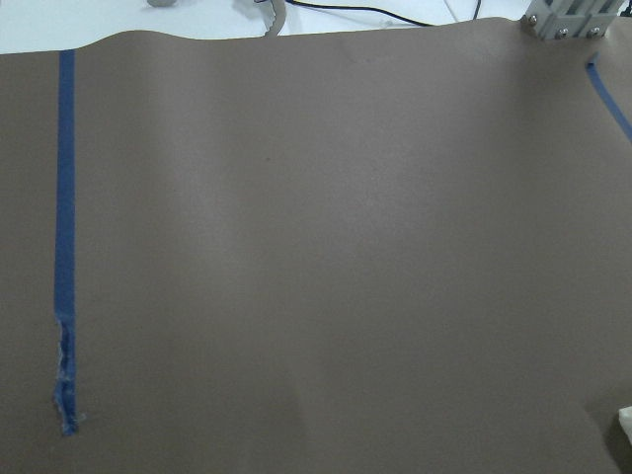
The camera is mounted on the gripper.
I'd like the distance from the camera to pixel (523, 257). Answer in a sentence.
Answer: Along the camera's viewing axis, pixel (523, 257) is 284 millimetres out.
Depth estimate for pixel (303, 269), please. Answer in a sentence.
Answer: The distance between the lens and pixel (303, 269) is 262 millimetres.
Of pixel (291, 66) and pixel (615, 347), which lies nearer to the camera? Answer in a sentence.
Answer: Between pixel (291, 66) and pixel (615, 347), the one more in the foreground is pixel (615, 347).
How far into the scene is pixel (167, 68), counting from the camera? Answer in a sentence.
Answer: The camera's distance to pixel (167, 68) comes out to 324 millimetres.
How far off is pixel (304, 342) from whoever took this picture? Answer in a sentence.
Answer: The estimated depth of pixel (304, 342) from the camera is 242 millimetres.
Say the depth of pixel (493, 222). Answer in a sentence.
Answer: The camera is separated from pixel (493, 222) by 294 millimetres.
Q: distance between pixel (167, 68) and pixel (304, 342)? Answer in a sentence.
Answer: Taking depth into account, pixel (167, 68) and pixel (304, 342) are 217 millimetres apart.
